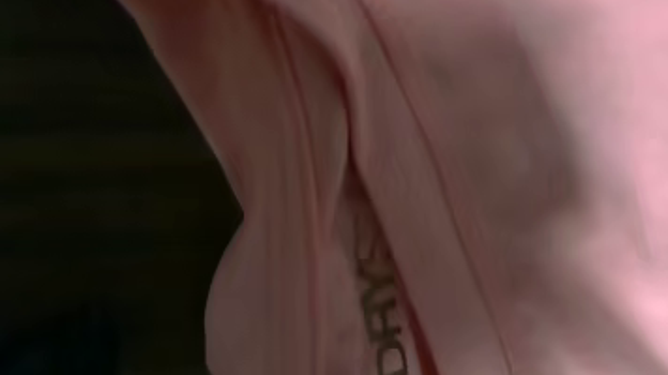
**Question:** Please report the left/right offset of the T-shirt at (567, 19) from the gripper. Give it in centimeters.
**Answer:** right: 3.7 centimeters

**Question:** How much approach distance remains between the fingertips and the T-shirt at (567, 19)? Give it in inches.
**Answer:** around 2.2 inches

